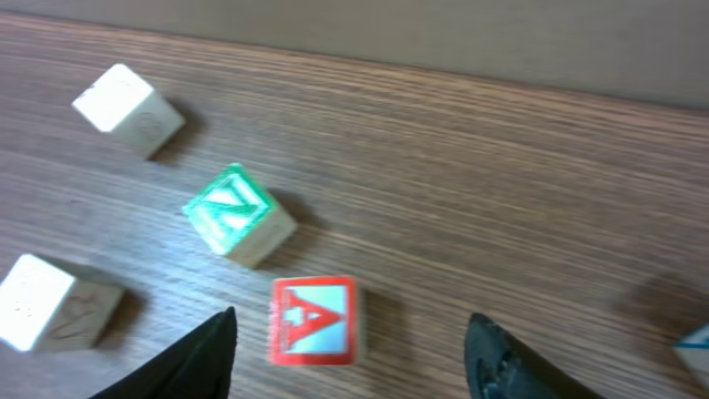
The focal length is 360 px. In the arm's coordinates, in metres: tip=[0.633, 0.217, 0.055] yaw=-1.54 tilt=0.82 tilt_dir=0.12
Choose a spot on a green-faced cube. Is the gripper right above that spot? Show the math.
Green-faced cube: at (242, 222)
Going straight down, the gripper lands at: (359, 333)
Offset right in the image ~ -0.047 m
Offset up in the image ~ 0.041 m
Image right, in the arm's axes = (cos(yaw), sin(yaw)) = (cos(-1.54), sin(-1.54)) = (0.031, -1.000)
Image up, in the arm's axes = (-sin(yaw), cos(yaw)) = (1.000, 0.031)
Move = offset right * image right + offset up * image up = -0.047 * (0.031, -1.000) + 0.041 * (1.000, 0.031) = (0.040, 0.048) m
New position = tip + move = (0.633, 0.217) + (0.040, 0.048) = (0.673, 0.265) m
Distance to move = sqrt(0.040**2 + 0.048**2) = 0.062 m
Lined up (within 0.02 m)? 0.062 >= 0.02, so no
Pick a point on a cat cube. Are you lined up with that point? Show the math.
Cat cube: at (316, 333)
Going straight down, the gripper lands at: (359, 333)
Offset right in the image ~ -0.014 m
Offset up in the image ~ 0.000 m
Image right, in the arm's axes = (cos(yaw), sin(yaw)) = (cos(-1.54), sin(-1.54)) = (0.031, -1.000)
Image up, in the arm's axes = (-sin(yaw), cos(yaw)) = (1.000, 0.031)
Move = offset right * image right + offset up * image up = -0.014 * (0.031, -1.000) + 0.000 * (1.000, 0.031) = (0.000, 0.014) m
New position = tip + move = (0.633, 0.217) + (0.000, 0.014) = (0.633, 0.231) m
Distance to move = sqrt(0.000**2 + 0.014**2) = 0.014 m
Lined up (within 0.02 m)? 0.014 < 0.02, so yes
